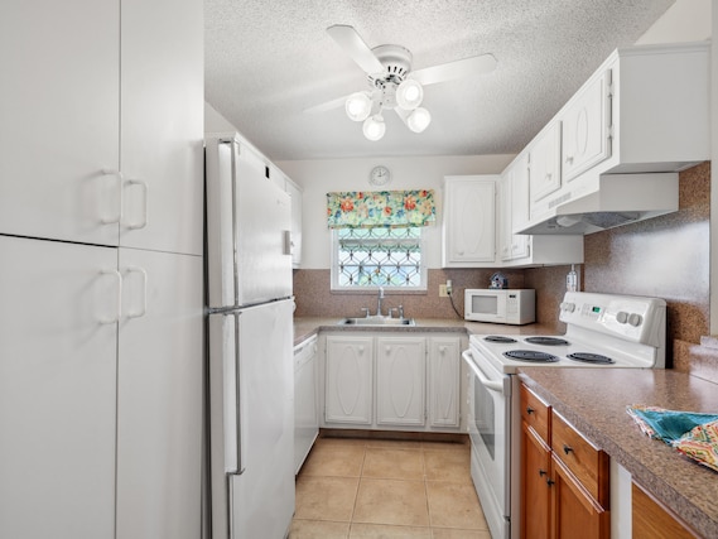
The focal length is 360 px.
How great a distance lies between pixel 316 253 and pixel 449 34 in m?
2.25

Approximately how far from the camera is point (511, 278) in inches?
132

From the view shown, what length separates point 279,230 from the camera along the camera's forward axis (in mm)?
1688

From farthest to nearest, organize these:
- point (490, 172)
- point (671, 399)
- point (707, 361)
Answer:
point (490, 172), point (707, 361), point (671, 399)

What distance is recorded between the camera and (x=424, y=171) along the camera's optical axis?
3402mm

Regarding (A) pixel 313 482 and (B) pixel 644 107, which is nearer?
(B) pixel 644 107

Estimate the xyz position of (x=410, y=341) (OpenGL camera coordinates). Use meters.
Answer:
(0.42, -0.58, -2.84)

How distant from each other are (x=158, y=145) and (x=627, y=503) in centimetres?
149

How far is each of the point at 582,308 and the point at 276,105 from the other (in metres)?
2.29

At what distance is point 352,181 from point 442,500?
269 centimetres

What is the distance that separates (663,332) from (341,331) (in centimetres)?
204

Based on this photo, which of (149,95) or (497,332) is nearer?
(149,95)

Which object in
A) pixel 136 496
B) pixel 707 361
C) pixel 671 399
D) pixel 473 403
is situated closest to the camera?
pixel 136 496

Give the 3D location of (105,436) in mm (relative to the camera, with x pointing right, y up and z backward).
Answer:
(-538, -353, -761)

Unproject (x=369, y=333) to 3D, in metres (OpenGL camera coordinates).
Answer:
(0.08, -0.52, -2.88)

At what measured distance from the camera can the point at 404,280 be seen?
11.4ft

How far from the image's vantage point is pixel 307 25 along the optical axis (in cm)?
165

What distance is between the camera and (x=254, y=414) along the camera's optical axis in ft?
4.37

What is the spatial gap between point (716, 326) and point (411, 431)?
2.12 metres

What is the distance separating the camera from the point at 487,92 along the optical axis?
2214 millimetres

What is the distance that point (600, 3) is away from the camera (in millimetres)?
1486

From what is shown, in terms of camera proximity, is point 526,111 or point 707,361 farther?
point 526,111

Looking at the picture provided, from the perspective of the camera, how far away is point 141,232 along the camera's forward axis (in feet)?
2.90
